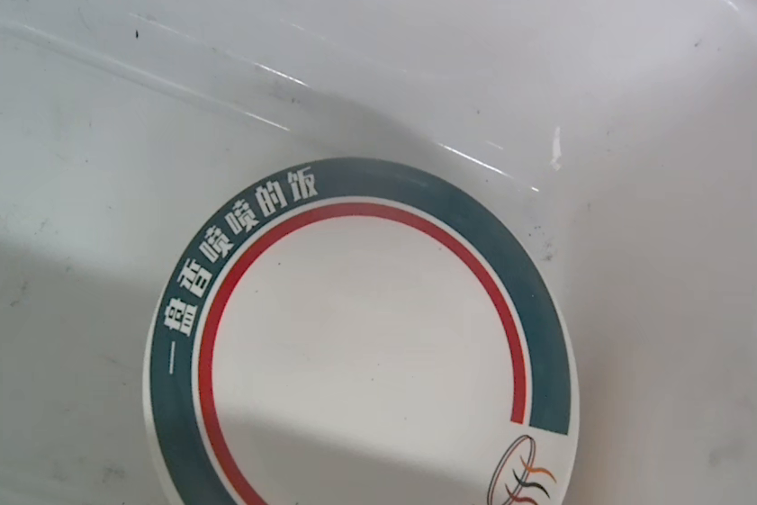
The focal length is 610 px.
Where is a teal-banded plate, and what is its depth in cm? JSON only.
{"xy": [359, 393], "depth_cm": 25.1}
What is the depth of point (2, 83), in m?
0.299
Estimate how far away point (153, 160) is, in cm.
30.9
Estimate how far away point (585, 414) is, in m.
0.298
